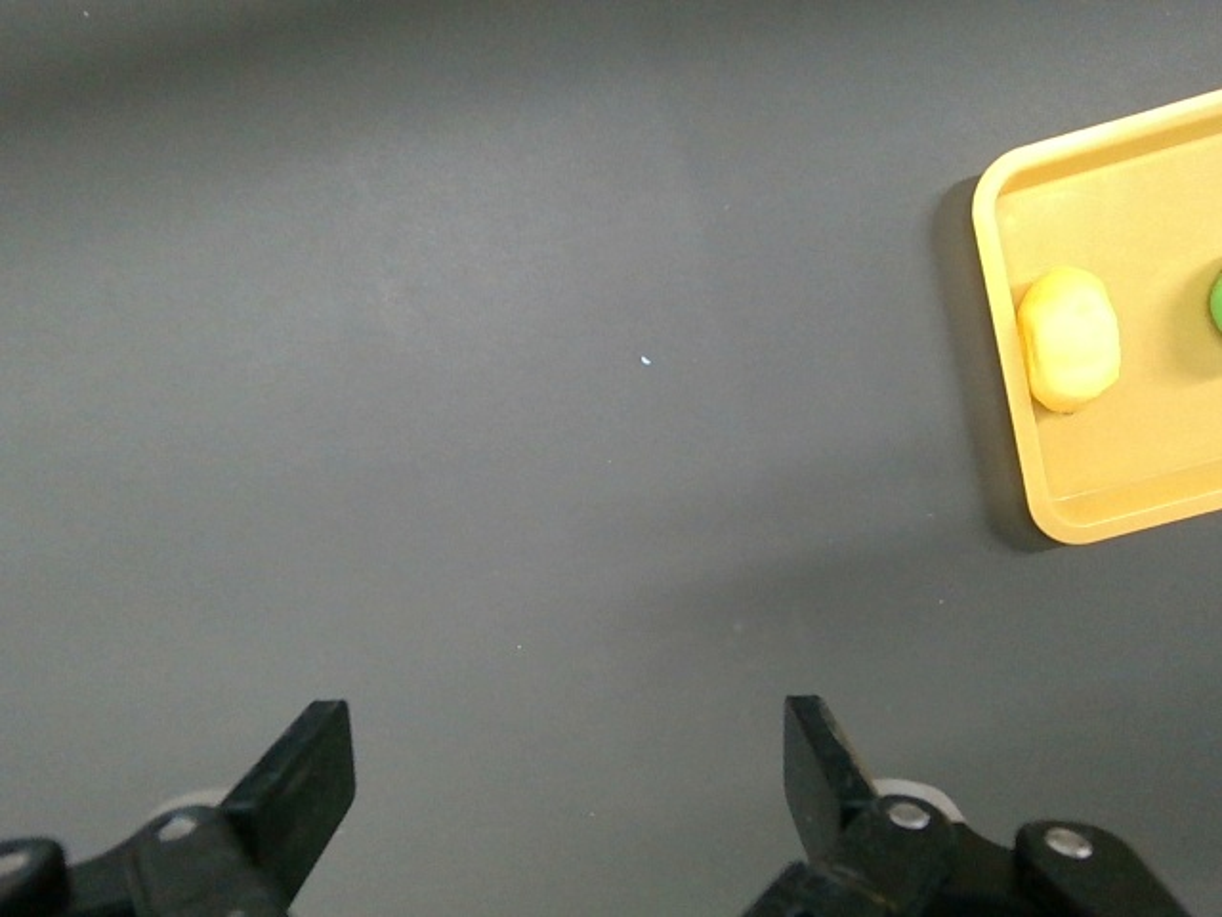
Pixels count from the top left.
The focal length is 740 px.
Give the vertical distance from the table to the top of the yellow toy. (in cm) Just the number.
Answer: 4.7
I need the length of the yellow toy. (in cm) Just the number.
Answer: 8.9
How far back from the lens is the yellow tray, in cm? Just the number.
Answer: 48.7
